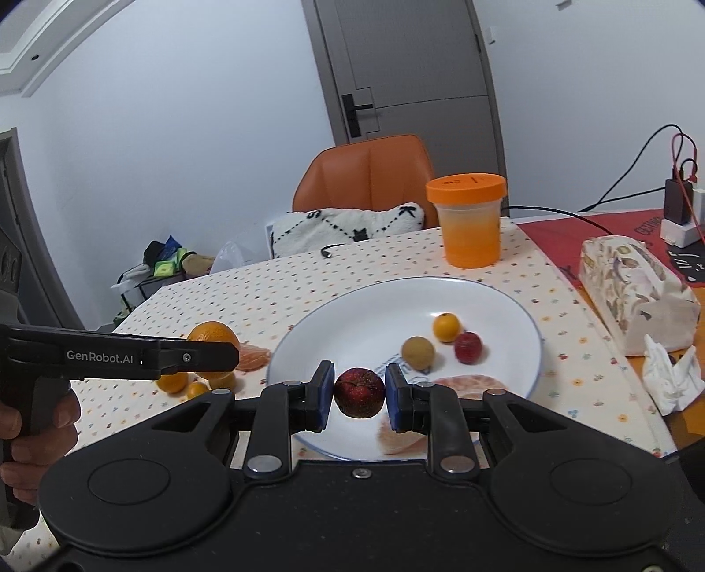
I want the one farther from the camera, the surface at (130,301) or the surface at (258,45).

The surface at (130,301).

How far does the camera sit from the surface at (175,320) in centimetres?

46.1 cm.

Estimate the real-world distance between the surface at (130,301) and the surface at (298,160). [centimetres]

152.5 cm.

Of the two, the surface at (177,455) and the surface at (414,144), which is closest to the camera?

The surface at (177,455).

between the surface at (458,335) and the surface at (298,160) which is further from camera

The surface at (298,160).

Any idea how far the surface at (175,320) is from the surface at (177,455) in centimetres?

48.3 cm.

